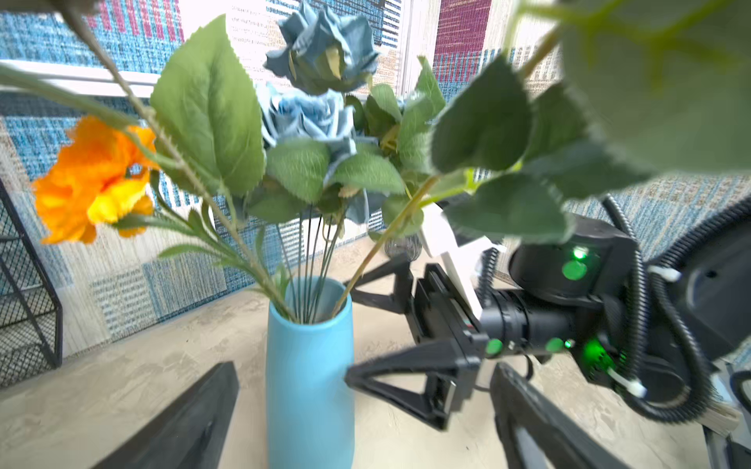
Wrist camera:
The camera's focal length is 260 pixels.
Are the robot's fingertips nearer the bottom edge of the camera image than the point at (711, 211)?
Yes.
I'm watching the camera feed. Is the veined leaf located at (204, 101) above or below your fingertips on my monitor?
Above.
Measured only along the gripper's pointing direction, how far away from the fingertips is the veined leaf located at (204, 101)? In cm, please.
9.2 centimetres.
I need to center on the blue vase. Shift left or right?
Left.
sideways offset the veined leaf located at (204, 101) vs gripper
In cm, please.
8.1 centimetres to the left.
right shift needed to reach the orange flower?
No.
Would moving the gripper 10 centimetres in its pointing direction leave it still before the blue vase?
No.
